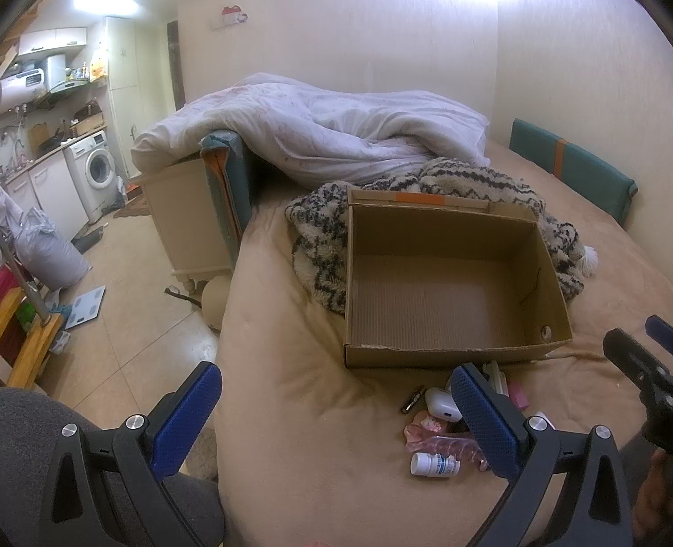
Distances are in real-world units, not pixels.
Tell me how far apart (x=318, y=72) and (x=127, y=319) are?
1.670 metres

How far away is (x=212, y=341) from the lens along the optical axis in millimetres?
902

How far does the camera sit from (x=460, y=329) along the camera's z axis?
350 millimetres

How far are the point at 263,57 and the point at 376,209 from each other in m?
1.574

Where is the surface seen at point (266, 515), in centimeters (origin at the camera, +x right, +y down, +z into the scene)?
(-7.0, 23.6, 18.5)

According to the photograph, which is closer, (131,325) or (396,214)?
(396,214)

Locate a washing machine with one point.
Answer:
(97, 174)

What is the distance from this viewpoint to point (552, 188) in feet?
2.863

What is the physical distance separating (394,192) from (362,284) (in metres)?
0.216

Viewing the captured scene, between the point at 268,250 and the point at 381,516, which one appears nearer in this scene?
the point at 381,516

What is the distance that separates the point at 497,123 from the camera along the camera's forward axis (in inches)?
59.01

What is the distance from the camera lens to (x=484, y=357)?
26.5 cm

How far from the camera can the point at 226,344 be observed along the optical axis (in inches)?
14.16

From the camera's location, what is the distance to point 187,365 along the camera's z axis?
2.692 ft

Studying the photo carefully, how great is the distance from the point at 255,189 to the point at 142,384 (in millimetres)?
775

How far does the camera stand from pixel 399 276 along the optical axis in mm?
400

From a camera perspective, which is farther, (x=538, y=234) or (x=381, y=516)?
(x=538, y=234)

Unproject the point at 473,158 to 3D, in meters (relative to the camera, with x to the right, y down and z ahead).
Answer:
(0.442, -0.374, 0.754)
